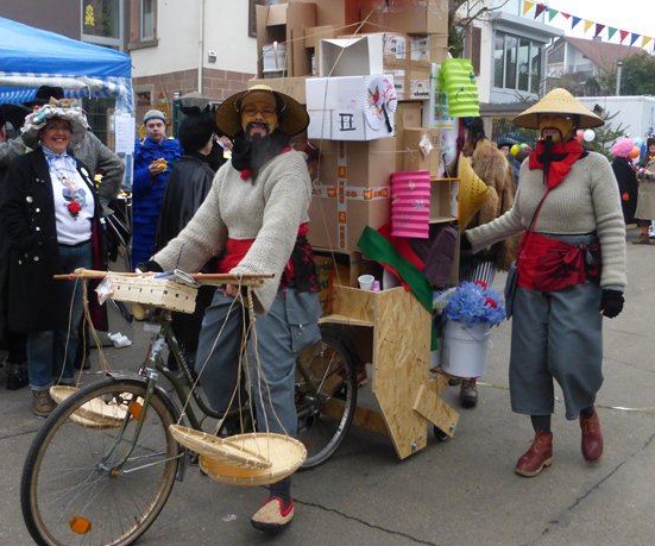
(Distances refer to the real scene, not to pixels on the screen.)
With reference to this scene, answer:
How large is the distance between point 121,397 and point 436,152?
2.12 m

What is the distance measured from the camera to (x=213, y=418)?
356 centimetres

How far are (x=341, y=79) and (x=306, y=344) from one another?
1263 mm

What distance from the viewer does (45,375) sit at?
4706 millimetres

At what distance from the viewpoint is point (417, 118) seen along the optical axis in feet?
13.6

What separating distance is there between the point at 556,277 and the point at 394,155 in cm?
103

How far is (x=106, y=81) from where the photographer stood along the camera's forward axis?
7.03 meters

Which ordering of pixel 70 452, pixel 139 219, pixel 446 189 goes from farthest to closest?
pixel 139 219 → pixel 446 189 → pixel 70 452

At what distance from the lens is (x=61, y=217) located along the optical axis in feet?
15.2

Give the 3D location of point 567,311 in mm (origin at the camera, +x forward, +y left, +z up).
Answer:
(3920, -1209, -190)

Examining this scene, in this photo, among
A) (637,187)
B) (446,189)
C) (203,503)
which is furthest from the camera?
(637,187)

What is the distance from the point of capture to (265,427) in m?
3.32

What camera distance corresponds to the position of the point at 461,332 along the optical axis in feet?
14.4

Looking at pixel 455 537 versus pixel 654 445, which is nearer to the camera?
pixel 455 537

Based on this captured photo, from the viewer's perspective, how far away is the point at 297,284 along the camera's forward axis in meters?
3.43

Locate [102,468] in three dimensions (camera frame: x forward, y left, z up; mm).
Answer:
(3152, 921, -798)

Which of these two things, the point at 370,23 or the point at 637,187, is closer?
the point at 370,23

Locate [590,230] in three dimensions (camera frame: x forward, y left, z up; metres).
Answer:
(3.91, -1.32, 0.22)

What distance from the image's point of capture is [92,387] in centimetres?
293

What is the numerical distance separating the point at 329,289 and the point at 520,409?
1.19 m

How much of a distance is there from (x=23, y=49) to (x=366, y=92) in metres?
4.15

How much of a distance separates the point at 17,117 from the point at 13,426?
2126 mm
